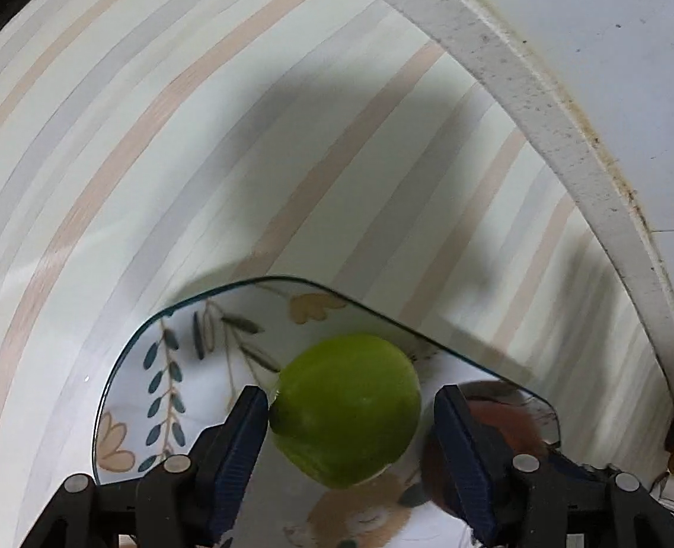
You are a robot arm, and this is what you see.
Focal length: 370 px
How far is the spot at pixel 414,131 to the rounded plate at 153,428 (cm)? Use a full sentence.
The real-world distance between the spot at pixel 414,131 and the rounded plate at 153,428 is approximately 19.5 cm.
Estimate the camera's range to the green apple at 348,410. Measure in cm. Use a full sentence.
The depth of the green apple at 348,410 is 11.5 cm.
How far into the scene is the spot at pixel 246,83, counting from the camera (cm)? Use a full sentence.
Looking through the camera, the spot at pixel 246,83 is about 15.7 cm away.
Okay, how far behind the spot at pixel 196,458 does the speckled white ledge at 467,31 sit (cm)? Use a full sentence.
The camera's distance to the speckled white ledge at 467,31 is greater than its distance to the spot at pixel 196,458 by 9.2 cm.
